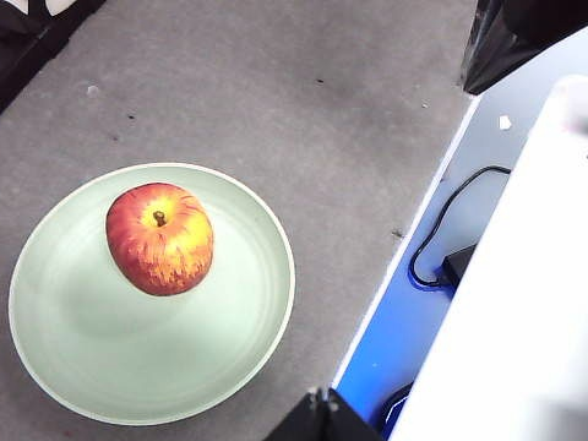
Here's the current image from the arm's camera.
Is the width of the green plate above 80 millimetres?
Yep
How wide should I open the fingers to get around the apple?
~60 millimetres
